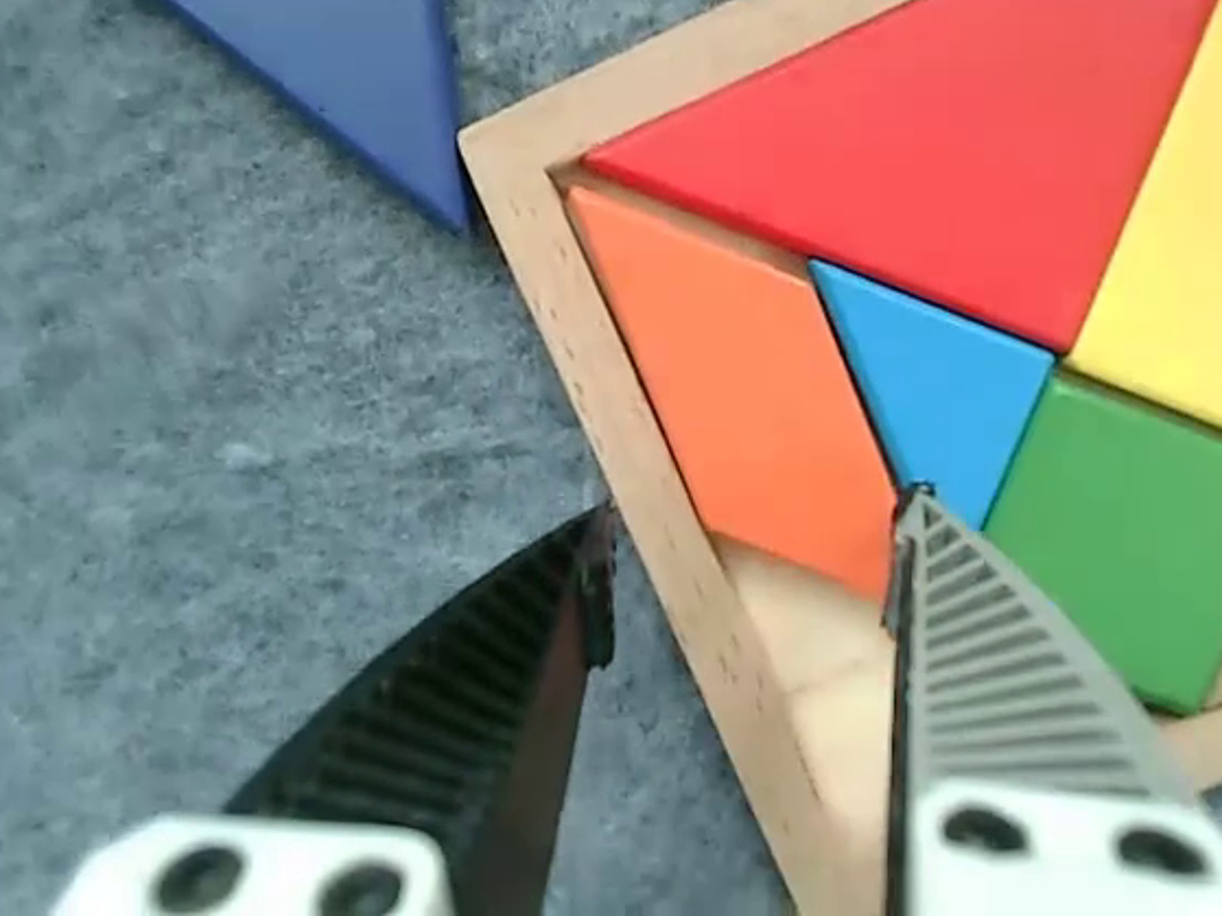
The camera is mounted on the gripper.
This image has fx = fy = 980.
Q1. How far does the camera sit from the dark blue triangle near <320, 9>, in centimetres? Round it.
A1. approx. 13 centimetres

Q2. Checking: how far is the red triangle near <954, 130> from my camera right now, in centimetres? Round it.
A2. approx. 13 centimetres

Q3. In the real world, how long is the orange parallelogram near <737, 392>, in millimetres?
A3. approx. 53 millimetres

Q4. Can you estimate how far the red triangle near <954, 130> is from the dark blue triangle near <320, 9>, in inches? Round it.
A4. approx. 3 inches

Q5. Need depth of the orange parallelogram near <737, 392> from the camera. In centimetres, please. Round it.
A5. approx. 13 centimetres

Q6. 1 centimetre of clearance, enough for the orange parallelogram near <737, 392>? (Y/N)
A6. N

